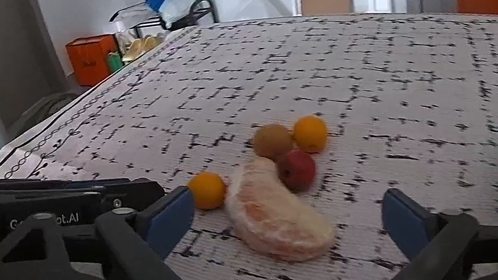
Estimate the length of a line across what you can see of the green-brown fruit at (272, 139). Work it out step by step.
Actual span ~ 2.4 cm
Edge pixels: (267, 157), (278, 124)
Span in pixels = sqrt((278 - 267)**2 + (157 - 124)**2) = 35 px
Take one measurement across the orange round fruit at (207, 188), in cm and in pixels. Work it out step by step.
Actual span ~ 2.4 cm
Edge pixels: (200, 172), (216, 208)
Span in pixels = sqrt((216 - 200)**2 + (208 - 172)**2) = 39 px
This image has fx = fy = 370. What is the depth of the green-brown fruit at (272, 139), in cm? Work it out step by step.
Depth = focal length * actual span / span in pixels = 370 * 2.4 / 35 = 25.4 cm
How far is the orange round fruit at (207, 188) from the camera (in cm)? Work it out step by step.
Depth = focal length * actual span / span in pixels = 370 * 2.4 / 39 = 22.8 cm
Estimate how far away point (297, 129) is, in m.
0.253
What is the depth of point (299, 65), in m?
0.380
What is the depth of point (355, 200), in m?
0.211
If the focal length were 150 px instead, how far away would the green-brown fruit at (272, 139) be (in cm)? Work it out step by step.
Depth = focal length * actual span / span in pixels = 150 * 2.4 / 35 = 10.3 cm
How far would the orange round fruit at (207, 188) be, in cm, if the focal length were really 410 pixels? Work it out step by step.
Depth = focal length * actual span / span in pixels = 410 * 2.4 / 39 = 25.2 cm
